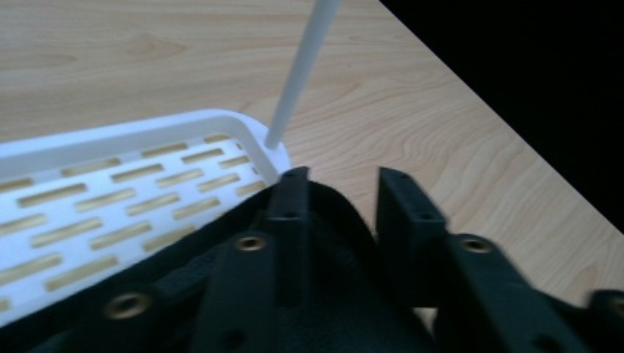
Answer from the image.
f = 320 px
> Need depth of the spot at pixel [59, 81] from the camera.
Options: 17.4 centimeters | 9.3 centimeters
17.4 centimeters
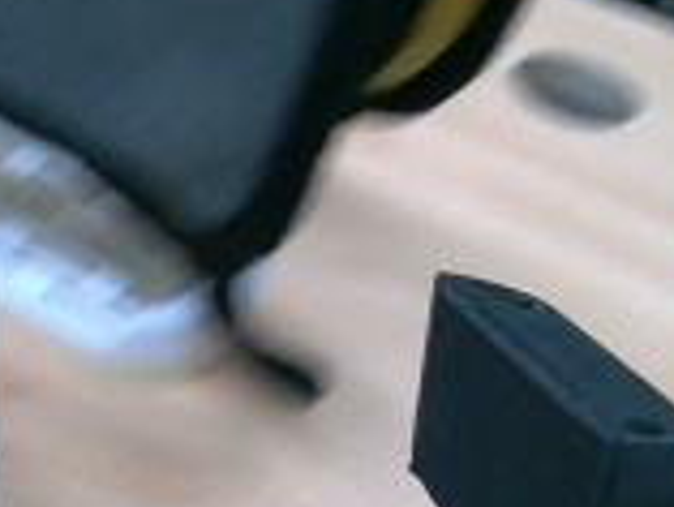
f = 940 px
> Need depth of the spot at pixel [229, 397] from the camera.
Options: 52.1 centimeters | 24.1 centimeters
24.1 centimeters
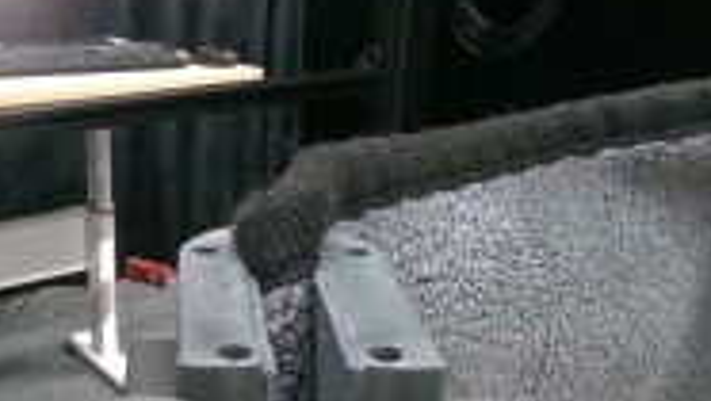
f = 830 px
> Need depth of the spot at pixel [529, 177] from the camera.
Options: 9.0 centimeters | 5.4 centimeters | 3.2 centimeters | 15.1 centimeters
15.1 centimeters
